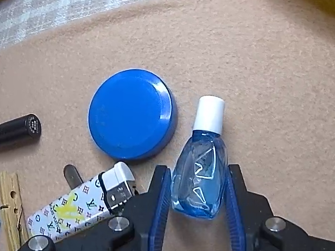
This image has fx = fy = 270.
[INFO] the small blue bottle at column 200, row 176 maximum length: 5.9 cm
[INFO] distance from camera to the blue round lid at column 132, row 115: 13.8 cm
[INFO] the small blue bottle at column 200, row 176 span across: 2.2 cm
